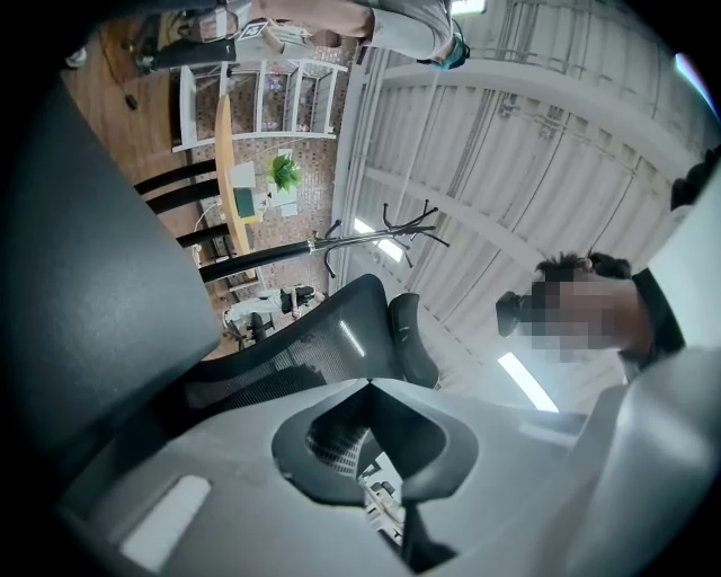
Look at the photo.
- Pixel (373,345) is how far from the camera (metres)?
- 0.43 m
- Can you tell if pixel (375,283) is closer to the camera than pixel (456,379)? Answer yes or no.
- yes
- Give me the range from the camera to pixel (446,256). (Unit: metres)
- 2.16 m
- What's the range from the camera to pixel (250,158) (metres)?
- 1.87 m
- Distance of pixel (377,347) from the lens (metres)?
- 0.44 m
